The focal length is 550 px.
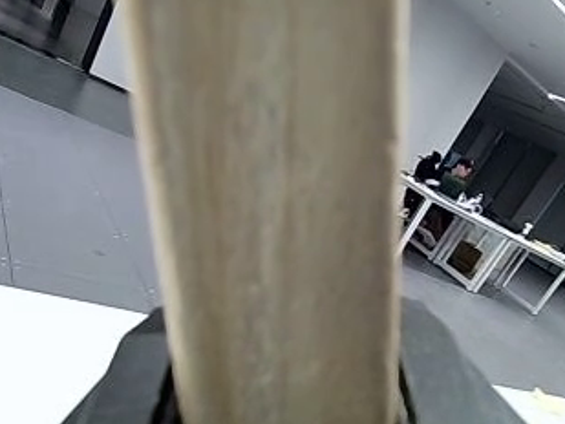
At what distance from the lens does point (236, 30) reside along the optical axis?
0.172 feet

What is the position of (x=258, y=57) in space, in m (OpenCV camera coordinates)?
(-0.002, -0.014, 0.053)

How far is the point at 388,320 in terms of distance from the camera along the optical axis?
2.20 inches

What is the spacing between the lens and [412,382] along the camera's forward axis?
0.062 meters

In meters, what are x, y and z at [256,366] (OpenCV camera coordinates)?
(-0.003, 0.016, 0.057)

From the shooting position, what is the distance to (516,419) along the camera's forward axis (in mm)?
57

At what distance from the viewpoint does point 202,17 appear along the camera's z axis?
0.171 ft

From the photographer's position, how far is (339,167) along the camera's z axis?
0.055 meters

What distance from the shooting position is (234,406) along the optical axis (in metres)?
0.058

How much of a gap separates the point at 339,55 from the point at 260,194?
15 millimetres

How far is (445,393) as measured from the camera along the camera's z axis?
6.0cm

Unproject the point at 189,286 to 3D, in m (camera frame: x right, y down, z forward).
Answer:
(-0.009, 0.008, 0.057)

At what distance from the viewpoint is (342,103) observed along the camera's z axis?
0.054 metres
